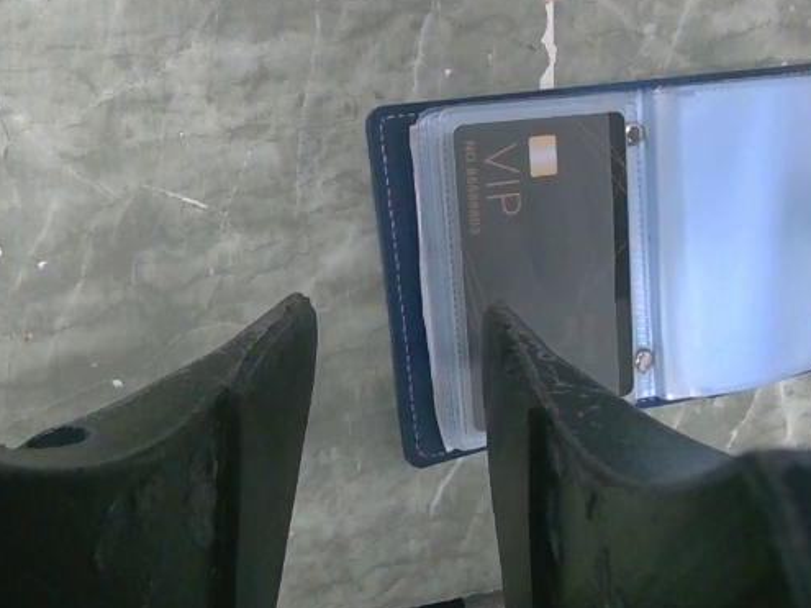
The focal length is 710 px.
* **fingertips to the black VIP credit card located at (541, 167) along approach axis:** 6cm
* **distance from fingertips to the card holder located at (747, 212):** 13cm
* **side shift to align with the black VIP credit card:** 4cm right
